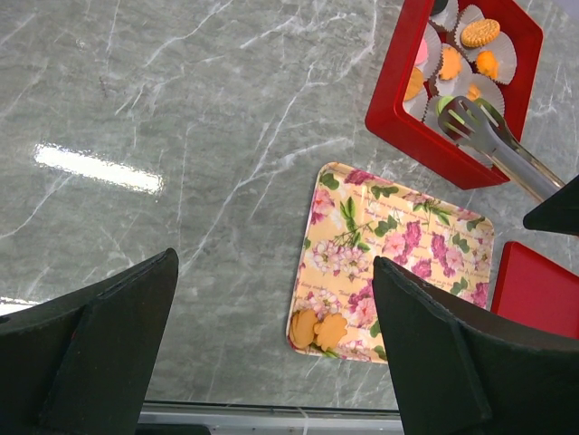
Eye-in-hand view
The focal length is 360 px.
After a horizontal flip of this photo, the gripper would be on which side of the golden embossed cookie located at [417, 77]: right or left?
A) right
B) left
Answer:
A
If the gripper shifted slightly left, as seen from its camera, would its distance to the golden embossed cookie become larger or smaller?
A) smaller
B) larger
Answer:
B
